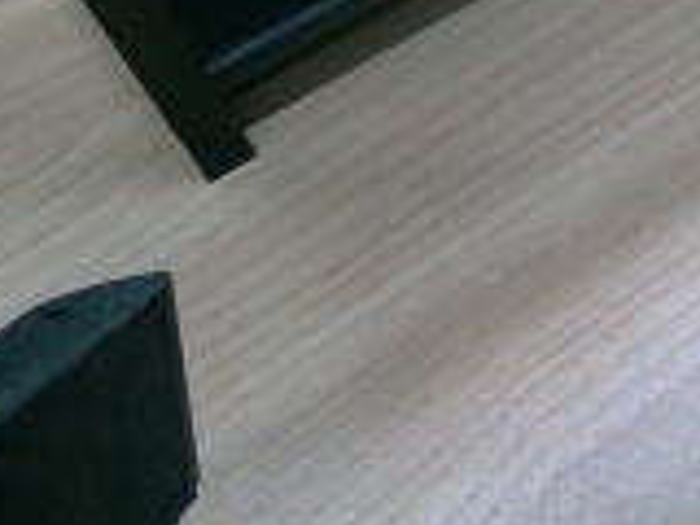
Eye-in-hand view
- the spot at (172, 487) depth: 0.093 metres
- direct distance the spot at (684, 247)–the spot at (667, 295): 0.012 metres
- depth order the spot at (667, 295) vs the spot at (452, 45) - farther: The spot at (452, 45)
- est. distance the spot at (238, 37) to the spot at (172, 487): 0.188 metres
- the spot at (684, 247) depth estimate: 0.192 metres
